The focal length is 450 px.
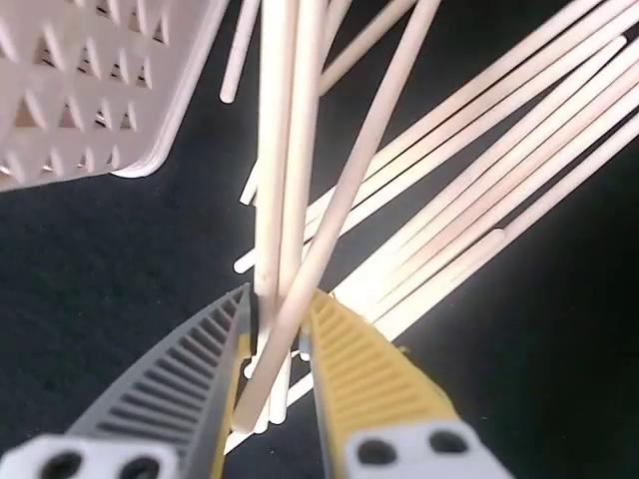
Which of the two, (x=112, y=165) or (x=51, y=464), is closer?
(x=51, y=464)

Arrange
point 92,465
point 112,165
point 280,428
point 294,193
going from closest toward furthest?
point 92,465 → point 294,193 → point 112,165 → point 280,428

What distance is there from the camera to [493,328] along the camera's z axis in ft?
0.612

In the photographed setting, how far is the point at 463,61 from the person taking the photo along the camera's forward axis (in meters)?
0.172

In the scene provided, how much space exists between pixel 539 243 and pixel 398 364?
0.361 ft

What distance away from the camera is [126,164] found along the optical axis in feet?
0.597

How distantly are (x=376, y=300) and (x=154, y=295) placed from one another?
0.333 feet

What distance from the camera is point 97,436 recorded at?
7.6 cm

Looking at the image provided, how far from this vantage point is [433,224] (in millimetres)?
181

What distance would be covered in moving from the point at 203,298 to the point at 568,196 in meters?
0.156

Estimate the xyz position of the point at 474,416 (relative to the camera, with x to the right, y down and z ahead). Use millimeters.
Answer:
(71, 78, 194)

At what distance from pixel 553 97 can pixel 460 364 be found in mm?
111

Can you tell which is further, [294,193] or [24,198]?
[24,198]

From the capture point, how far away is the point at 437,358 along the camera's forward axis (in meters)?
0.192

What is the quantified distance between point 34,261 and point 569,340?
24.2cm

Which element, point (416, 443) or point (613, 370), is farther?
point (613, 370)

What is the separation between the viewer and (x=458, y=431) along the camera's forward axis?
0.250 ft

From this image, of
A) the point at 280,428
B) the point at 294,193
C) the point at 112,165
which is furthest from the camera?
the point at 280,428

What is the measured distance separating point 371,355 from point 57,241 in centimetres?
17.8

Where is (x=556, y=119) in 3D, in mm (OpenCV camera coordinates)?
(91, -42, 167)

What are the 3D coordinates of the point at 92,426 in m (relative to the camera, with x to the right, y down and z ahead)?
(-0.037, 0.033, 0.078)

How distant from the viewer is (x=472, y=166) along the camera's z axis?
17.6cm

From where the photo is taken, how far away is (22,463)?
0.220 feet
